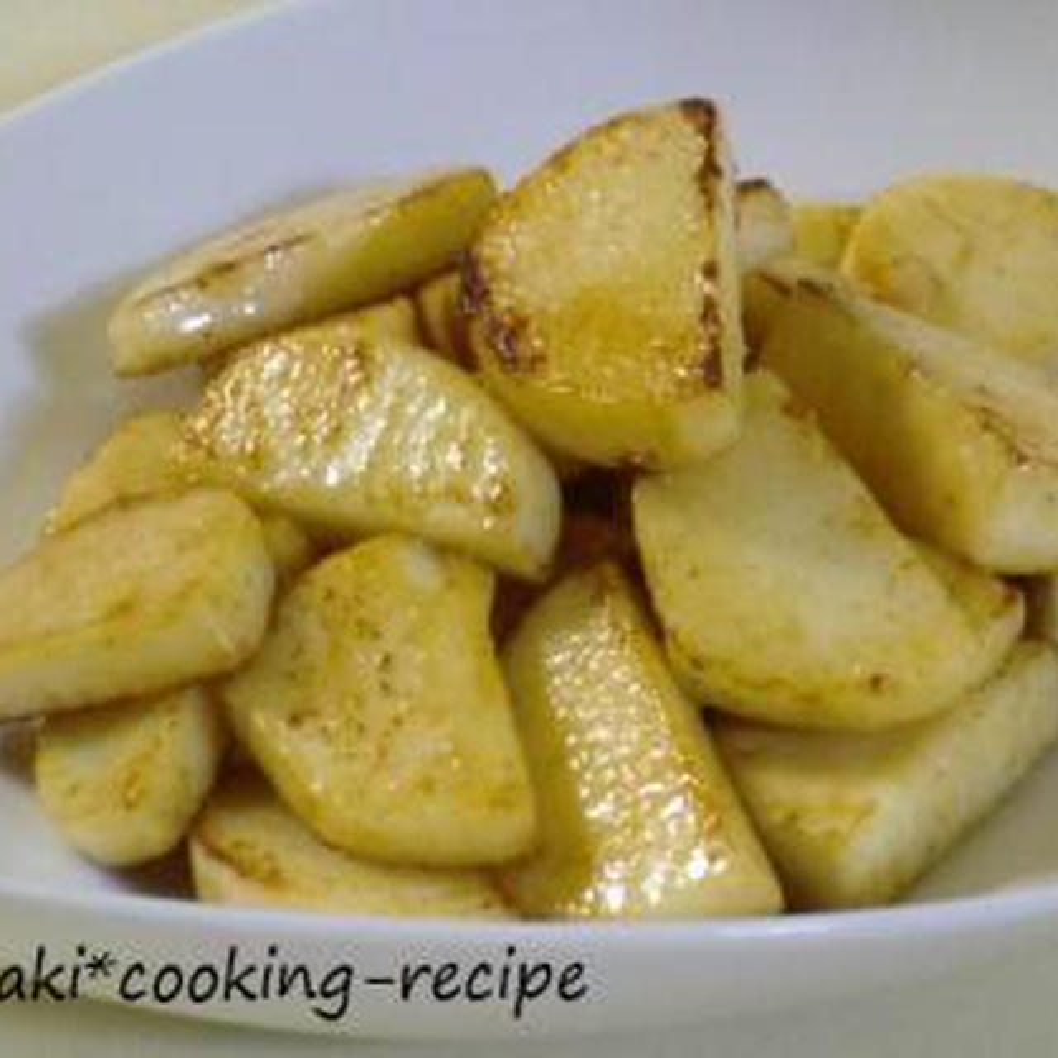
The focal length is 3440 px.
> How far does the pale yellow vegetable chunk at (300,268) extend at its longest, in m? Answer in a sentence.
The longest side of the pale yellow vegetable chunk at (300,268) is approximately 0.048 m.
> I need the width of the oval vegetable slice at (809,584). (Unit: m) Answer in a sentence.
The true width of the oval vegetable slice at (809,584) is 0.027 m.
